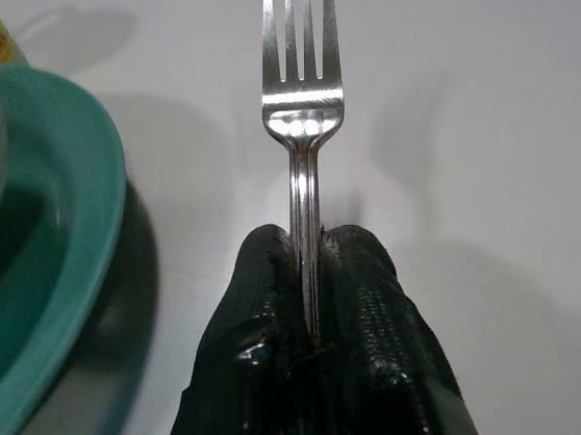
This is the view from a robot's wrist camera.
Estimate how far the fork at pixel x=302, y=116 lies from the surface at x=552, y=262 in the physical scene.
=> Roughly 8.6 centimeters
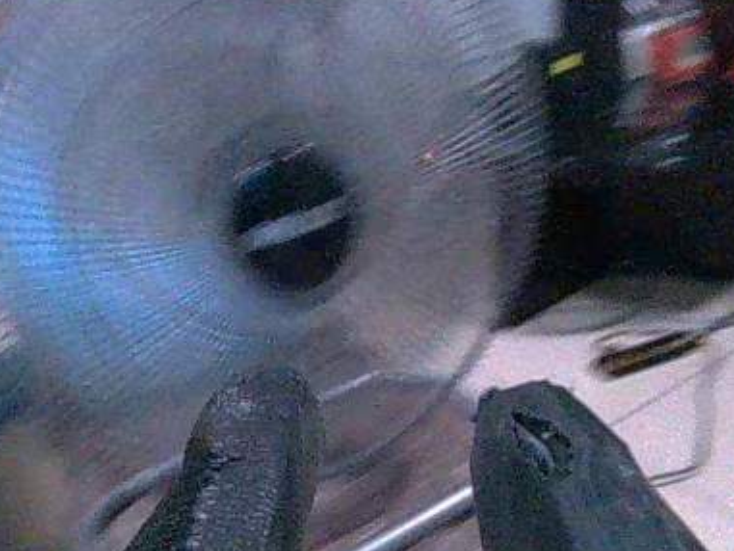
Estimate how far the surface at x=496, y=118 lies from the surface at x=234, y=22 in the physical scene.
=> Roughly 17.9 centimeters
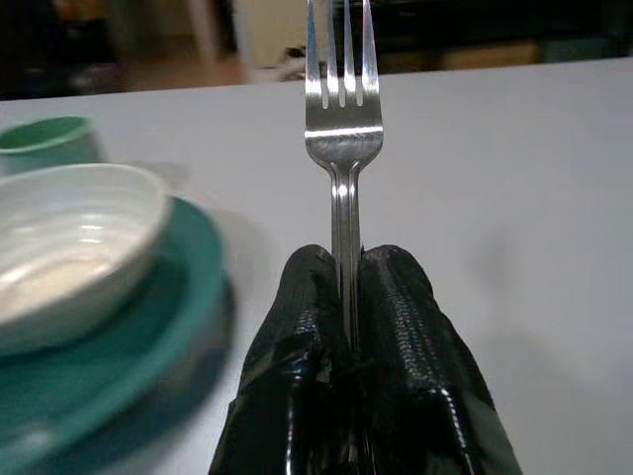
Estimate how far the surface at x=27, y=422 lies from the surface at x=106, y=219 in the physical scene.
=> Roughly 12.6 centimeters
